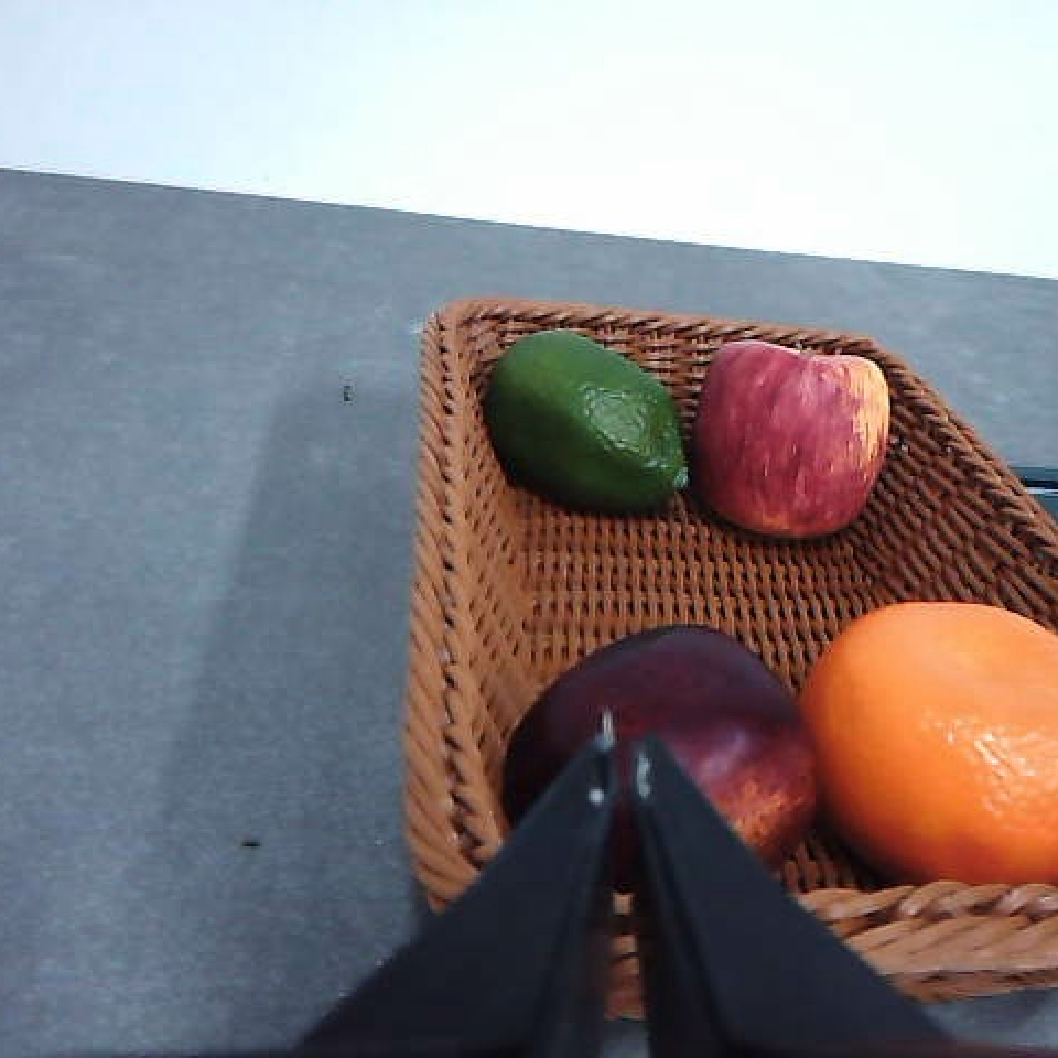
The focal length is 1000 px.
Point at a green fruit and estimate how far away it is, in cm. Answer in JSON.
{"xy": [585, 422], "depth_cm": 34.7}
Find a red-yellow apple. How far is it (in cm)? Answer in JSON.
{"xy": [790, 435], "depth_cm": 33.9}
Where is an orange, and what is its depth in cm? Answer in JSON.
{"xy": [970, 743], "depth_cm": 21.7}
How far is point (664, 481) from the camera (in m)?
0.355
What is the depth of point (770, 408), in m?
0.340
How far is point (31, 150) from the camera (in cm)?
63.3
